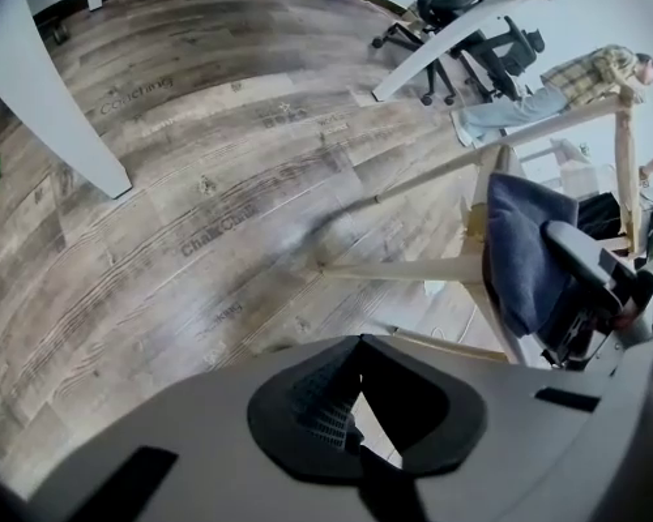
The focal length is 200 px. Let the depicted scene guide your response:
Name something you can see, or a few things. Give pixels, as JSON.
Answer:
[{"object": "cloth", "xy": [525, 249]}]

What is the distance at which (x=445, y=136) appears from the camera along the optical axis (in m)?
0.864

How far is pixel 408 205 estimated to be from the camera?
66.6 centimetres

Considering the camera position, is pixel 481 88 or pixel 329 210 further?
pixel 481 88

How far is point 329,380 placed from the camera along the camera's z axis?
83 mm

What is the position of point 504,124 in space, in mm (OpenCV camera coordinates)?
(1071, -838, 742)

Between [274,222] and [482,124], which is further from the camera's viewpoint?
[482,124]

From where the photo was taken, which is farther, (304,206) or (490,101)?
(490,101)

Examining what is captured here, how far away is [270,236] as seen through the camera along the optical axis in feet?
1.495

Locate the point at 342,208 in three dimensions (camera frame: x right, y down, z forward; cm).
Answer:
(4.4, -14.9, 54.1)

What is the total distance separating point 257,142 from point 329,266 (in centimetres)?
36.3

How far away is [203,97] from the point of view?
1.236ft

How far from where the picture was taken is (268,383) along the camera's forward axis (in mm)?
69

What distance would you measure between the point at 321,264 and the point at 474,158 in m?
0.430

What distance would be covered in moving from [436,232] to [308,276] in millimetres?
580

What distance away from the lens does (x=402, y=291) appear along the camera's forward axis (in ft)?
2.060

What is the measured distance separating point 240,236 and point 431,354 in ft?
1.417

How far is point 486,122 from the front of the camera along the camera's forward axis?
2.602ft
